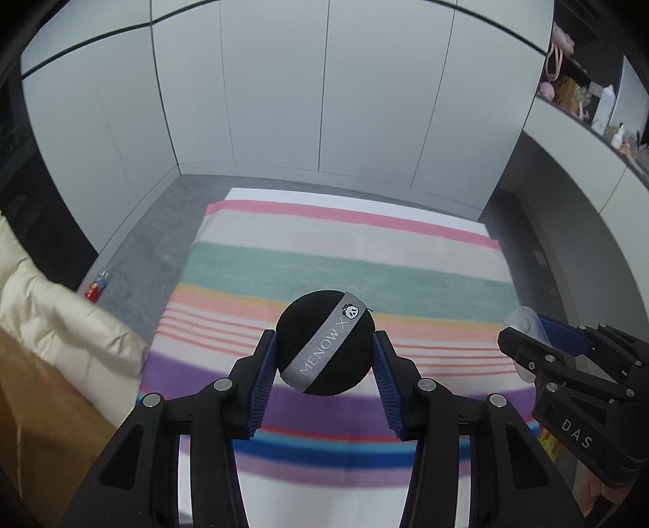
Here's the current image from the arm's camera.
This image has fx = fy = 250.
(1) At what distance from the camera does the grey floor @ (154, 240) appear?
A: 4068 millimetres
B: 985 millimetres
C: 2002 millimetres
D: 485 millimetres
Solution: B
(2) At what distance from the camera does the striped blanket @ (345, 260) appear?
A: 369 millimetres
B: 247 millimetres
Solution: A
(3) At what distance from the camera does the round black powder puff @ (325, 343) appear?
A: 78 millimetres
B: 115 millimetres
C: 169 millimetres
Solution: B
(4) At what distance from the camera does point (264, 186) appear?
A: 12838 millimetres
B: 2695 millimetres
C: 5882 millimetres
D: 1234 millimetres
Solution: D
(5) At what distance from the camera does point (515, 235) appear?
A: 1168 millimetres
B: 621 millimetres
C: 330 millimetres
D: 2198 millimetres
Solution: A
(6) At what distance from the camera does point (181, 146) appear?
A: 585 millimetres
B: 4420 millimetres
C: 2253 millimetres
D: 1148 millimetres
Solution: D
